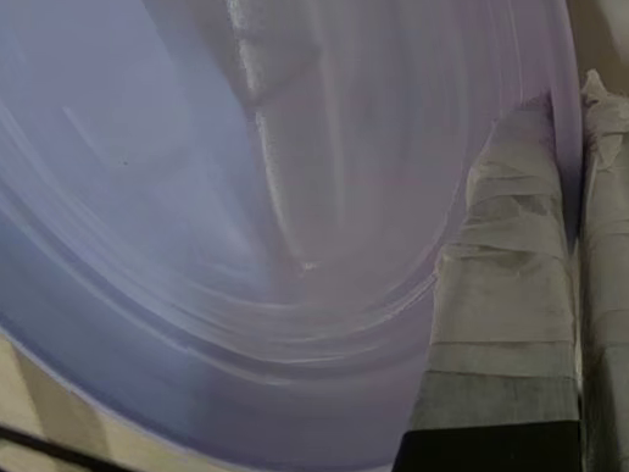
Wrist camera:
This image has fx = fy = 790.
Q: Need depth of pixel <117, 346> from the camera. (in centimetres) Answer in JSON.
A: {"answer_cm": 24.3}
Q: please estimate depth for pixel <159, 73>
(in centimetres) Answer in JSON.
A: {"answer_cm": 23.2}
Q: how far is pixel <123, 192> from pixel <179, 394> in real life
(in centimetres) Answer in JSON.
A: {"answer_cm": 6.0}
Q: Does pixel <300, 218> sit beyond the 41 cm mark from the camera? Answer in JSON.
A: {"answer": false}
Q: How far away from the viewer does pixel <62, 121> sit, in centimetres? Answer in JSON.
A: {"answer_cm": 24.3}
